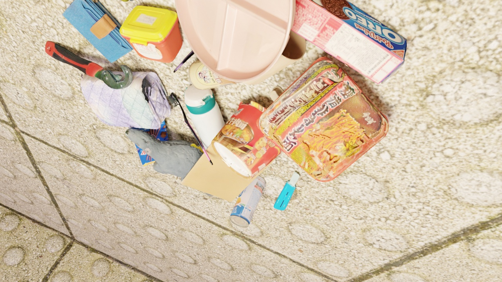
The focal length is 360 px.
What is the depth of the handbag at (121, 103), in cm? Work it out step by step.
Edges: (85, 100), (168, 100)
True span: about 19.0 cm
Span in pixels = 168 - 85 = 83 px
Distance from the camera = focal length * true span / span in pixels = 360 * 19.0 / 83 = 82.4 cm
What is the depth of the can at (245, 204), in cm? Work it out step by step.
Edges: (260, 176), (237, 225)
True span: about 14.1 cm
Span in pixels = sqrt((260 - 237)^2 + (225 - 176)^2) = 54 px
Distance from the camera = focal length * true span / span in pixels = 360 * 14.1 / 54 = 94.0 cm
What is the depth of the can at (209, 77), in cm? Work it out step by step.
Edges: (195, 60), (234, 83)
True span: about 8.2 cm
Span in pixels = sqrt((234 - 195)^2 + (83 - 60)^2) = 45 px
Distance from the camera = focal length * true span / span in pixels = 360 * 8.2 / 45 = 65.6 cm
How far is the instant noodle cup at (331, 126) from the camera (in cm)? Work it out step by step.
Edges: (289, 85), (358, 158)
True span: about 17.3 cm
Span in pixels = sqrt((358 - 289)^2 + (158 - 85)^2) = 100 px
Distance from the camera = focal length * true span / span in pixels = 360 * 17.3 / 100 = 62.3 cm
